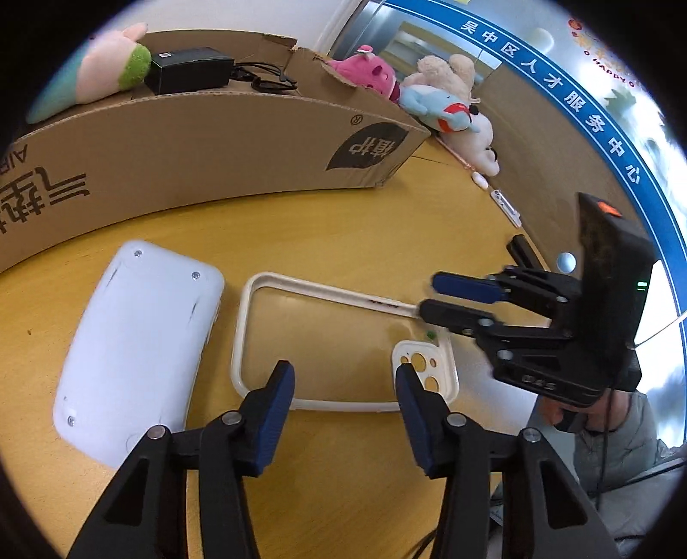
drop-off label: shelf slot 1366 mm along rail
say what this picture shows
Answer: A wide-angle view of a yellow-brown table with a white phone-case-like frame between gripper fingers, a white plastic casing, a cardboard box and some plush toys.
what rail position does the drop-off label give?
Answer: 1366 mm
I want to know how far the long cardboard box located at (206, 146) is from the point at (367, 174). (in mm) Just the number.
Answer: 152
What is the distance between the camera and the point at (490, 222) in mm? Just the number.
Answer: 419
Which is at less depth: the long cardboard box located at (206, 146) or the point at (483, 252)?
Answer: long cardboard box located at (206, 146)
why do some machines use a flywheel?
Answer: It stores rotational energy and smooths out changes in speed.
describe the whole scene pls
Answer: Dark gripper fingers reach in from the bottom toward a pale frame with a camera cutout on a wooden-looking table, with a white plastic shell to the left. A second black gripper device is held by a person in a grey jacket on the right. Behind them are an open cardboard box and a few plush toys, with a blue-banded wall further back.
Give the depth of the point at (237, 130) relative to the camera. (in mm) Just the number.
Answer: 114
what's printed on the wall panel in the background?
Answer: White Chinese characters on a curved blue band.
